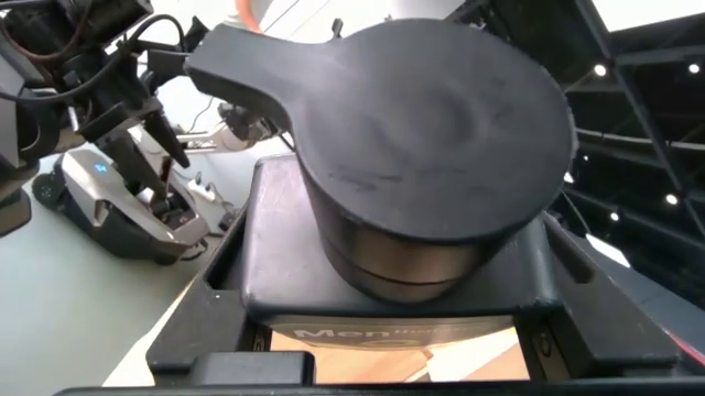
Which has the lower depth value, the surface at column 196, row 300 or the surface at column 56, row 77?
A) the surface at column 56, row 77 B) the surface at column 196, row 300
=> B) the surface at column 196, row 300
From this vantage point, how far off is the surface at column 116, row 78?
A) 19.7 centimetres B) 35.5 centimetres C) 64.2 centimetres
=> B) 35.5 centimetres
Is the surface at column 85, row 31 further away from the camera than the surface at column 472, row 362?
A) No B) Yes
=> A) No
